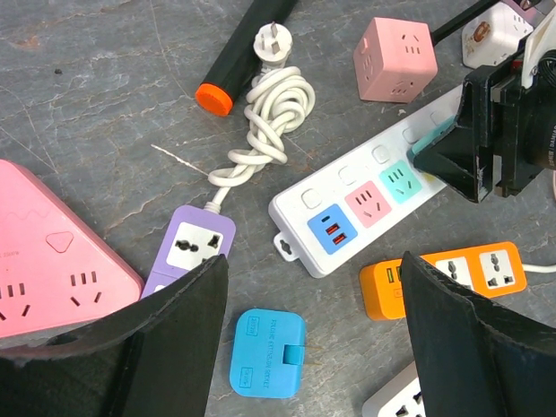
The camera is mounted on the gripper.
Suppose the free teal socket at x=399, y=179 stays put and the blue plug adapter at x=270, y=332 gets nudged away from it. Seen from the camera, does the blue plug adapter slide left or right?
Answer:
Left
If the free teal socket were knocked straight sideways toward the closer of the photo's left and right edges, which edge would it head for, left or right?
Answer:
Right
